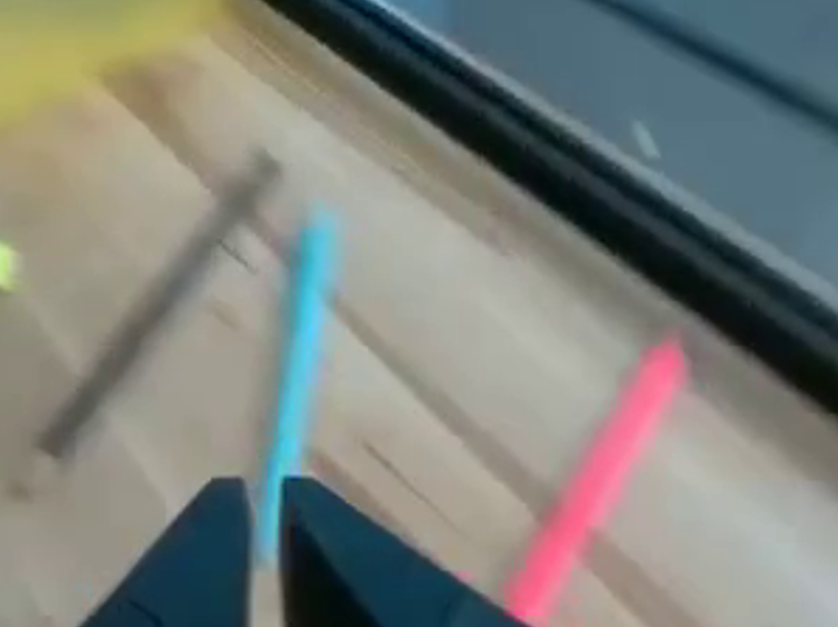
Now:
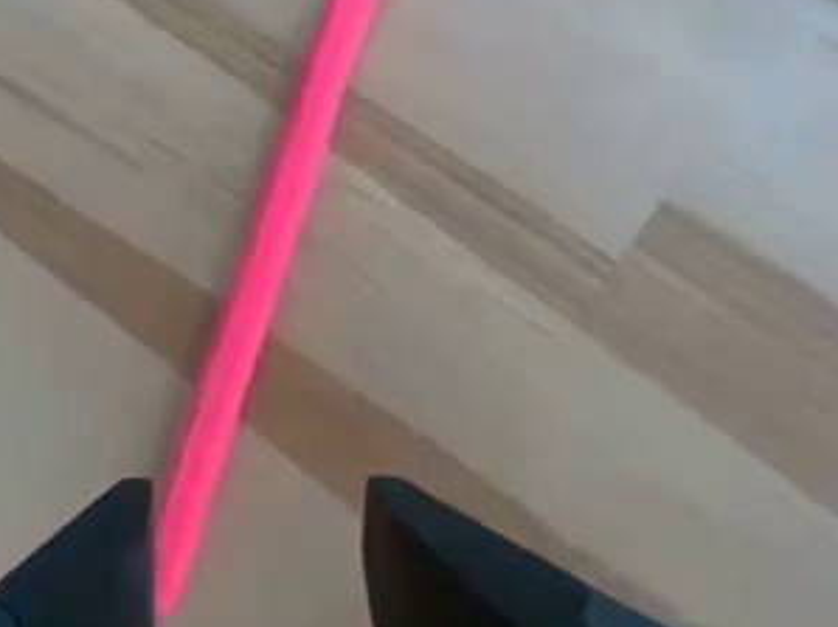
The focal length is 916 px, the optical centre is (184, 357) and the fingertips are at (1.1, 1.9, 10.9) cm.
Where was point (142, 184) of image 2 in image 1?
[458, 538]
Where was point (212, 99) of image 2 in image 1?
[504, 507]
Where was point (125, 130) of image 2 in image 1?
[455, 511]
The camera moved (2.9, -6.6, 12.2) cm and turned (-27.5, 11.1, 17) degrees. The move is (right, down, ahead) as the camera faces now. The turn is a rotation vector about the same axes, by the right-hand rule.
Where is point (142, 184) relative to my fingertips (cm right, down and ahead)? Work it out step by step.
Same point in image 1: (458, 538)
Lens distortion: small
Corrected for the turn = (458, 538) rotated by (27.5, -11.1, -17) degrees = (253, 32)
Shift in y = 32 - 184 = -152 px
Pixels from centre = 32 - 357 = -325 px
Depth = (focal length × move down - pixels from centre × move ahead) / shift = (916 × (-6.6) - (-325) × 12.2) / (-152) = (-6045.6 - (-3965)) / (-152) = -2080.6 / (-152) = 13.7 cm
Right of the camera = (x - centre x) × depth / focal length = (142 - 184) × 13.7 / 916 = -0.6 cm
Down from the camera = (y - centre y) × depth / focal length = (184 - 357) × 13.7 / 916 = -2.6 cm
From the fingertips = (right, down, depth) - fingertips = (-0.6, -2.6, 13.7) - (1.1, 1.9, 10.9) = (-1.7, -4.5, 2.8) cm
If I closed now, would that point be between the fingertips? no
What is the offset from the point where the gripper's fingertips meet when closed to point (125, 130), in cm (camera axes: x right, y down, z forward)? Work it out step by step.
Same point in image 1: (455, 511)
Lens distortion: small
Corrected for the turn = (455, 511) rotated by (27.5, -11.1, -17) degrees = (245, 5)
Shift in y = 5 - 130 = -125 px
Pixels from centre = 5 - 357 = -352 px
Depth = (focal length × move down - pixels from centre × move ahead) / shift = (916 × (-6.6) - (-352) × 12.2) / (-125) = (-6045.6 - (-4294.4)) / (-125) = -1751.2 / (-125) = 14.0 cm
Right of the camera = (x - centre x) × depth / focal length = (125 - 184) × 14.0 / 916 = -0.9 cm
Down from the camera = (y - centre y) × depth / focal length = (130 - 357) × 14.0 / 916 = -3.5 cm
From the fingertips = (right, down, depth) - fingertips = (-0.9, -3.5, 14.0) - (1.1, 1.9, 10.9) = (-2.0, -5.4, 3.1) cm
If I closed now, would that point be between the fingertips? no
